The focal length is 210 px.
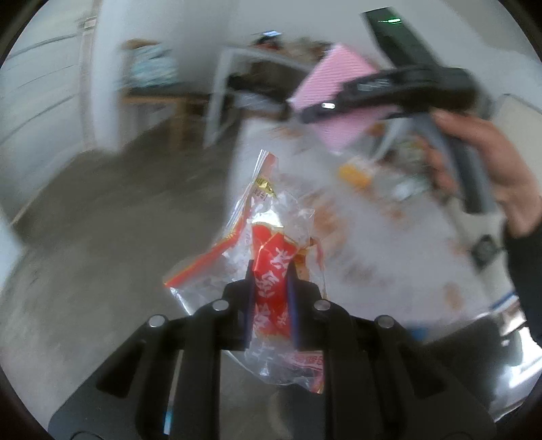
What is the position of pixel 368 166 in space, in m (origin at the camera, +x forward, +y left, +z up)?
(0.495, -0.252, 0.133)

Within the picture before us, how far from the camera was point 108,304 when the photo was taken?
1.588 ft

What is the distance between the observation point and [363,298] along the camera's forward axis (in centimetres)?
23.8

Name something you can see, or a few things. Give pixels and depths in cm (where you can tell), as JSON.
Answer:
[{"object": "clear plastic wrapper", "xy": [268, 244]}, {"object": "floor", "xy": [102, 237], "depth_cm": 63.8}, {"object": "bed", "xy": [373, 244], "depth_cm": 31.9}]

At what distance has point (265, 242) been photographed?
0.360 ft

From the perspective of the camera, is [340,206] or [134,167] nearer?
[340,206]

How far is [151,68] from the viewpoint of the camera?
0.783 metres

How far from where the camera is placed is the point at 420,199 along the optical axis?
0.554 metres

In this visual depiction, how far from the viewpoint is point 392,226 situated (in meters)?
0.381

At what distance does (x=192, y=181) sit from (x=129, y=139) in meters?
0.650

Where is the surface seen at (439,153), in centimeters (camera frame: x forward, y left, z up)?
(14.9, -16.5, 6.2)

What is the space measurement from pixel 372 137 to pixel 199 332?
2.214 metres

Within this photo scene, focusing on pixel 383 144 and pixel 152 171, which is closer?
pixel 152 171

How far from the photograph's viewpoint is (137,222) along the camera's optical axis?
75.1cm

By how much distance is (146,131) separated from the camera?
1.283 meters

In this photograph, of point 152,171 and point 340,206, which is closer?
point 340,206

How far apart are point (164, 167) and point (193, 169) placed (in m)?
0.176

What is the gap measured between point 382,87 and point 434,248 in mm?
423
